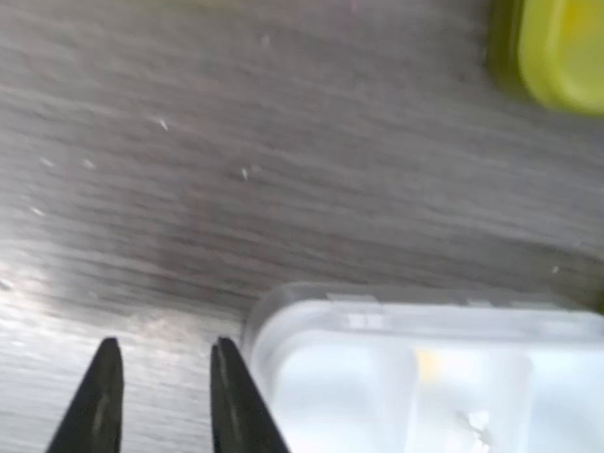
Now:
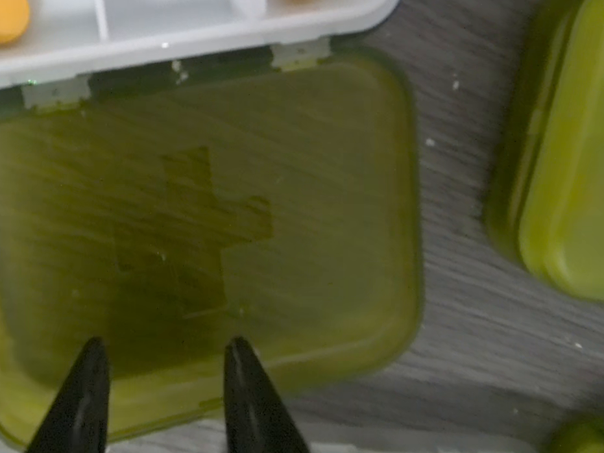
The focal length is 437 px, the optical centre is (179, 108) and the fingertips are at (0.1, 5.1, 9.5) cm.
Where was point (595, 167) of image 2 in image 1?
out of view
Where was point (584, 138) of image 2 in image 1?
out of view
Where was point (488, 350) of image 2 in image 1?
[515, 204]
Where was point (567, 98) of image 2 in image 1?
out of view
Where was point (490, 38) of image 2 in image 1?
out of view
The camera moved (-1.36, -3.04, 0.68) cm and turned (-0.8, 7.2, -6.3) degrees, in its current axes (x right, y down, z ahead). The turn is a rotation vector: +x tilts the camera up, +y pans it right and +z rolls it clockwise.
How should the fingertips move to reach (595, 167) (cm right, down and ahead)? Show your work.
Match in image 1: out of view, so can't triangulate
Depth ≈ 9.7 cm
Right of the camera = (x − centre x) × depth / focal length = (595 − 179) × 9.7 / 437 = 9.2 cm
Down from the camera = (y − centre y) × depth / focal length = (167 − 108) × 9.7 / 437 = 1.3 cm
From the fingertips = (right, down, depth) − fingertips = (9.2, 1.3, 9.7) − (0.1, 5.1, 9.5) = (9.1, -3.8, 0.2) cm
Would the fingertips close on that exact spot? no
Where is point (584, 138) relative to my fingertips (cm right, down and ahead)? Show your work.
Match in image 1: out of view, so can't triangulate
Depth ≈ 9.5 cm
Right of the camera = (x − centre x) × depth / focal length = (584 − 179) × 9.5 / 437 = 8.8 cm
Down from the camera = (y − centre y) × depth / focal length = (138 − 108) × 9.5 / 437 = 0.7 cm
From the fingertips = (right, down, depth) − fingertips = (8.8, 0.7, 9.5) − (0.1, 5.1, 9.5) = (8.7, -4.4, 0.0) cm
Would the fingertips close on that exact spot? no
